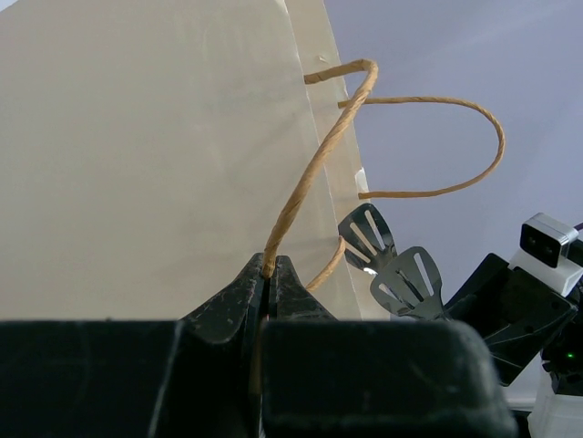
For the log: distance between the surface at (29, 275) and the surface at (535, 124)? about 30.9 inches
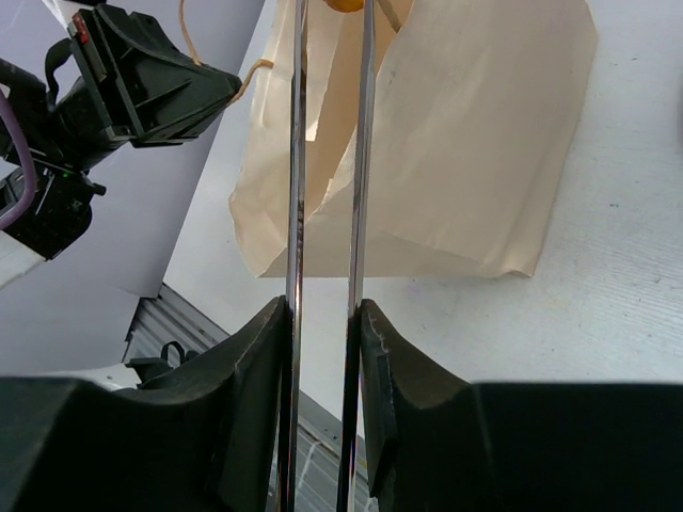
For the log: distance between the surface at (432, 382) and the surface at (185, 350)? about 29.9 inches
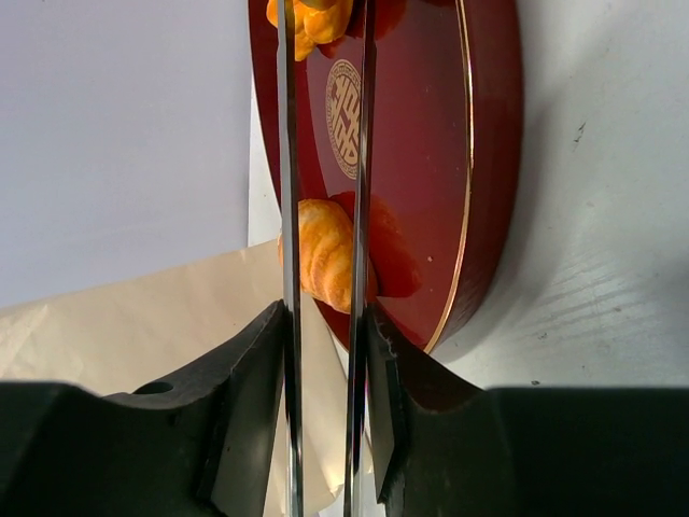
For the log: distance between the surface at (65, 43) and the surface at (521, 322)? about 18.7 inches
